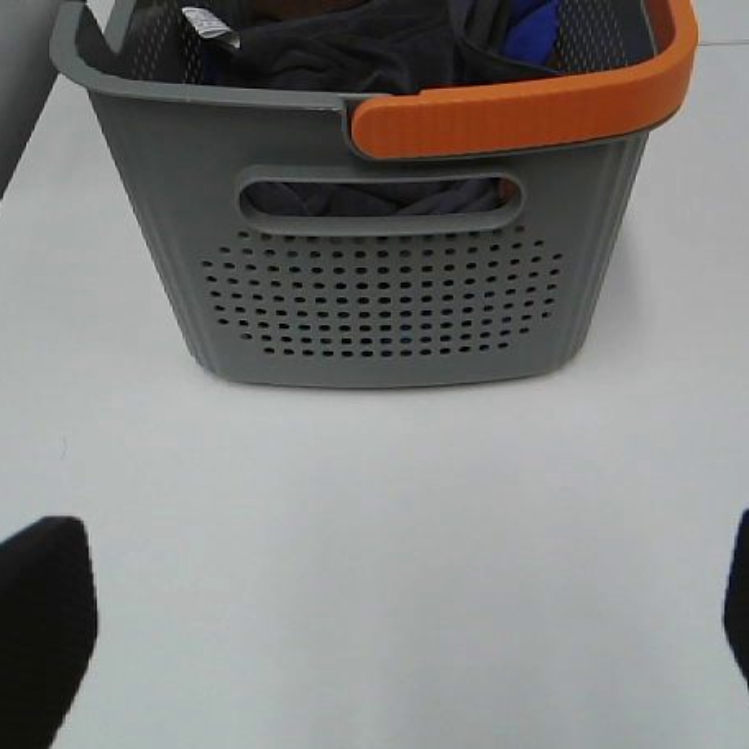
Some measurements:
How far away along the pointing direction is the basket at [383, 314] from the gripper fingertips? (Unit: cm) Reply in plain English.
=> Around 28.2 cm to go.
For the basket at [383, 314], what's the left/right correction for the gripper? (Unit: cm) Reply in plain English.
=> Should be 0.9 cm left.
